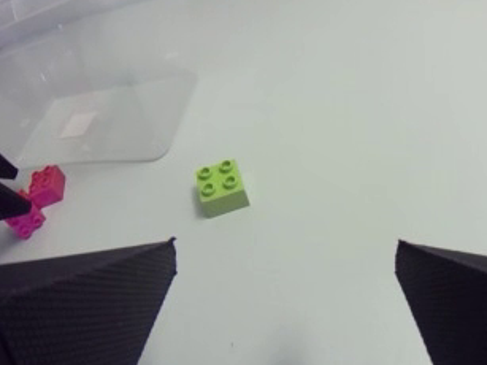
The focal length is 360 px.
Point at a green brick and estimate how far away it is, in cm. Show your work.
Pixel: (218, 178)
Edges: (213, 166), (227, 211)
Apparent size = sqrt((227 - 213)**2 + (211 - 166)**2) = 47 px
Real size ~ 3.5 cm
Distance = focal length * real size / apparent size = 360 * 3.5 / 47 = 26.8 cm
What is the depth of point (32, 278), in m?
0.06
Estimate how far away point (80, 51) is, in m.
0.22
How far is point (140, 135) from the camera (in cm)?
33.4
